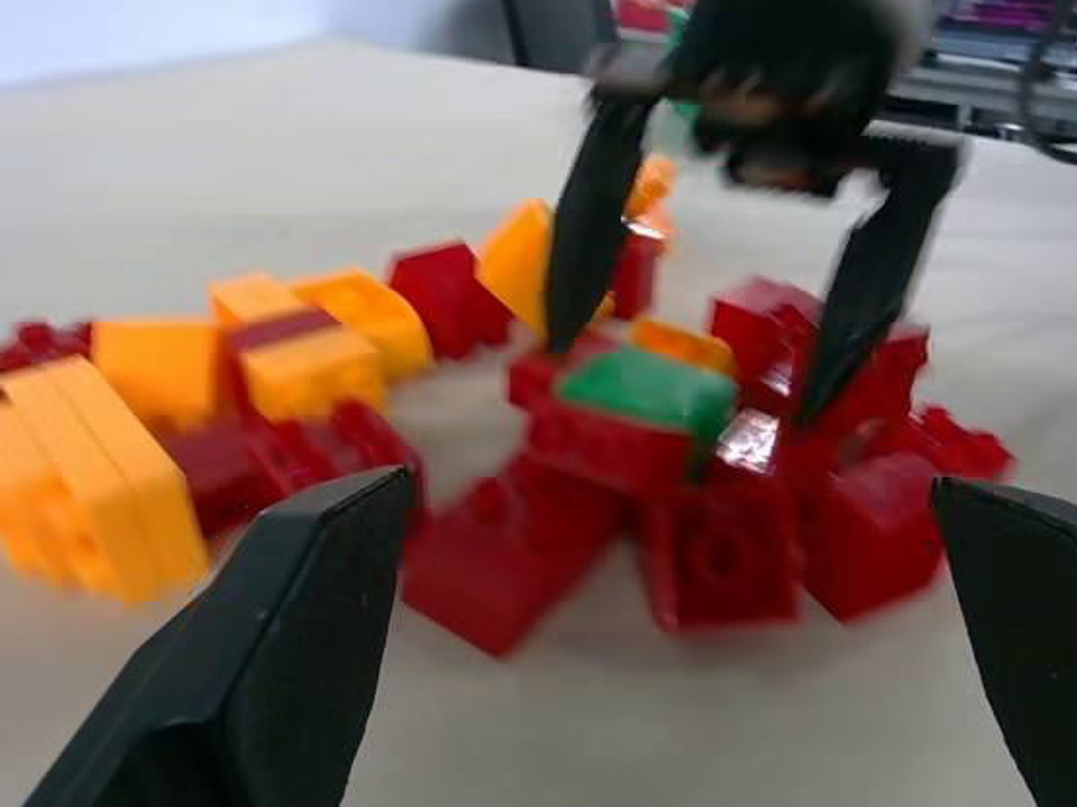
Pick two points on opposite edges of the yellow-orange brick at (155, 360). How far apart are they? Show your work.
Actual size: about 2.8 cm
Edge pixels: (155, 321), (155, 421)
Apparent size = 421 - 321 = 100 px
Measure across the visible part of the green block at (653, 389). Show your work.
Actual size: about 4.0 cm
Edge pixels: (583, 367), (733, 415)
Apparent size = sqrt((733 - 583)^2 + (415 - 367)^2) = 157 px
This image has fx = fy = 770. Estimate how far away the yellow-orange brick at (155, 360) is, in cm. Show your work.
Depth = focal length * actual size / apparent size = 770 * 2.8 / 100 = 21.6 cm
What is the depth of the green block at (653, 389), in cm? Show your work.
Depth = focal length * actual size / apparent size = 770 * 4.0 / 157 = 19.6 cm
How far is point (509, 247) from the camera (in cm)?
24.5
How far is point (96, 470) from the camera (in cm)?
15.3
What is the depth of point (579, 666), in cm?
16.5
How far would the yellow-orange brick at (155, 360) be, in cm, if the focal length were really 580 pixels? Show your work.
Depth = focal length * actual size / apparent size = 580 * 2.8 / 100 = 16.2 cm
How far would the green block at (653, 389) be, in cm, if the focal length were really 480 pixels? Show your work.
Depth = focal length * actual size / apparent size = 480 * 4.0 / 157 = 12.2 cm
